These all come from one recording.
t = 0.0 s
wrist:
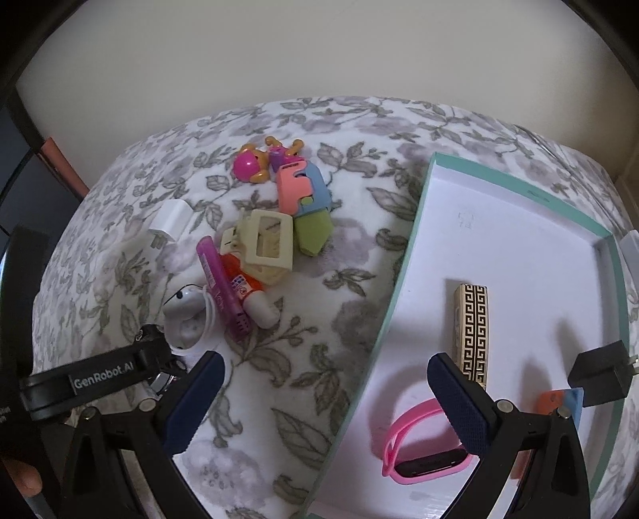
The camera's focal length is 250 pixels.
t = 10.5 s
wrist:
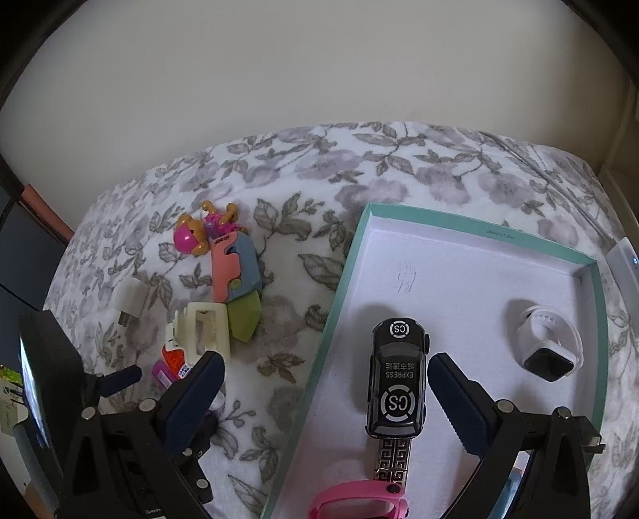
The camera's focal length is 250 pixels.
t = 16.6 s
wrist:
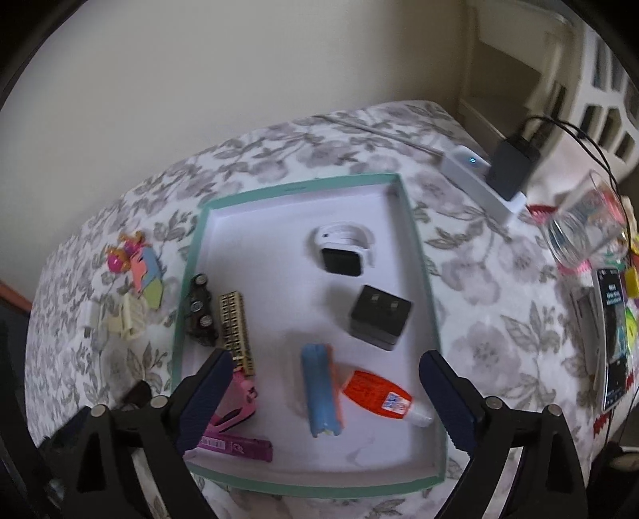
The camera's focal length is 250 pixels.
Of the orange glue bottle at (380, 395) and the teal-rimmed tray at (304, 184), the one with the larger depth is the teal-rimmed tray.
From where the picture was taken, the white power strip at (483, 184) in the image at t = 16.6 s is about 223 millimetres away.
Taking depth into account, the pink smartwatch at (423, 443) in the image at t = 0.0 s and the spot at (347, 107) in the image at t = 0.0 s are 407 millimetres apart.
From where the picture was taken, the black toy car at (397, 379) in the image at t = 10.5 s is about 116 millimetres away.
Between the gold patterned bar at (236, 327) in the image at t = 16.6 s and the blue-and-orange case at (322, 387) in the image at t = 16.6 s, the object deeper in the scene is the gold patterned bar.
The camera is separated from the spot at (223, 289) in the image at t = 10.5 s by 195 millimetres.
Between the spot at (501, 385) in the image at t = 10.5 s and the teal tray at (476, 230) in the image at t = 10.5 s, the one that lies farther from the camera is the teal tray at (476, 230) in the image at t = 10.5 s.
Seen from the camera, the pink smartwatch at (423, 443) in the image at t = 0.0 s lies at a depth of 118 millimetres.
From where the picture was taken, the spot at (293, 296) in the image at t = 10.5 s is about 199 millimetres away.
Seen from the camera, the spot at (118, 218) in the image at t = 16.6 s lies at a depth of 363 millimetres.
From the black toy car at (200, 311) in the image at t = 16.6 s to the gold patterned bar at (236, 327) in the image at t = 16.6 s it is 37 millimetres.
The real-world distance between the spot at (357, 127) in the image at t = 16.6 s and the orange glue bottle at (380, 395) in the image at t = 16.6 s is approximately 369 millimetres.
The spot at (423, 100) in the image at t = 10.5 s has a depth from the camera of 261 millimetres.
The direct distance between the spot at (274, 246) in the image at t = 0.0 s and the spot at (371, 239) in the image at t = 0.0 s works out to 76 millimetres.
